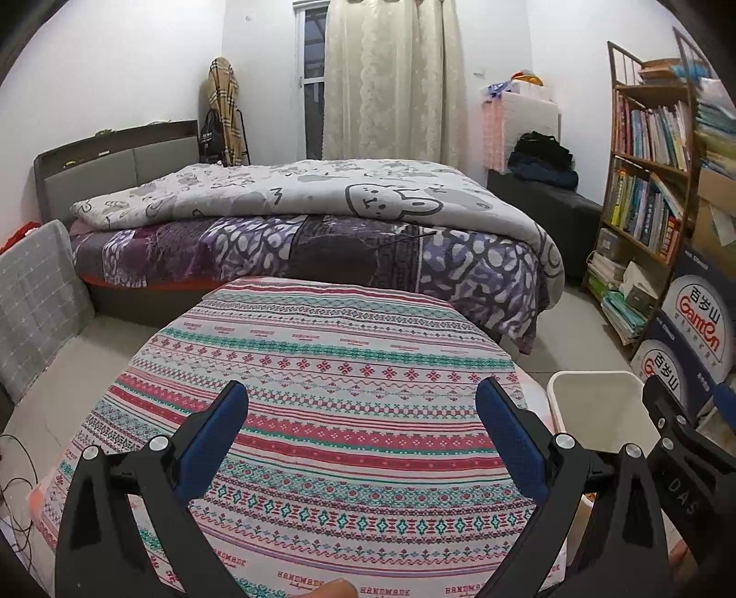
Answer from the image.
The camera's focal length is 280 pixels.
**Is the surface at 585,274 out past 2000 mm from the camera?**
No.

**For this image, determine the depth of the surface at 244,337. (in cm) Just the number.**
40.5

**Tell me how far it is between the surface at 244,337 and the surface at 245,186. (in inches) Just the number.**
20.1

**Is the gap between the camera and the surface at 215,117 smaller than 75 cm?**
No.

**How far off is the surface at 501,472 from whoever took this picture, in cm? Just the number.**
22.9

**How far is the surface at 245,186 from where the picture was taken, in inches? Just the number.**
27.9

